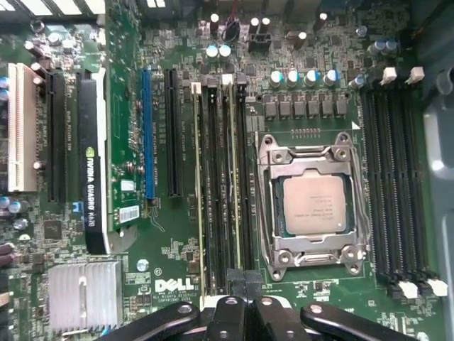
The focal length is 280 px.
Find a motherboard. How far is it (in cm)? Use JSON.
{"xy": [131, 104], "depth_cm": 16.4}
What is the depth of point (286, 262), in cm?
19.3
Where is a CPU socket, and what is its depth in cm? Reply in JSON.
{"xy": [314, 220], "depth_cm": 19.5}
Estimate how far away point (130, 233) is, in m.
0.16
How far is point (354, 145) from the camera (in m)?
0.21
